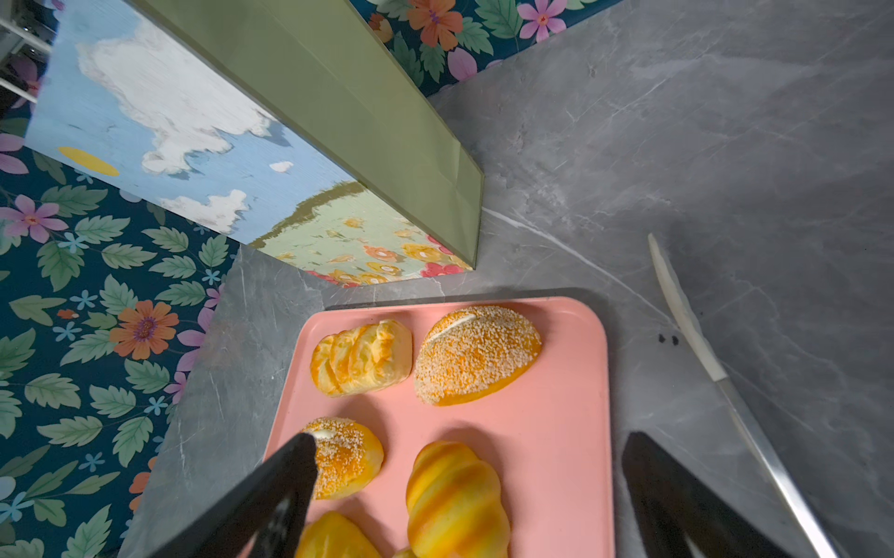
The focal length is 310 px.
What move do the gripper fingers need, in their own frame, to reach the larger croissant near (x=457, y=514) (centimetres)? Format: JSON Use signs: + is left and down and forward. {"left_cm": 0.5, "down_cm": 13.0, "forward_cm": 5.0}
Distance from the end of the fingers to the knife, please. I need it in centimetres. Format: JSON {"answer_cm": 15.4}
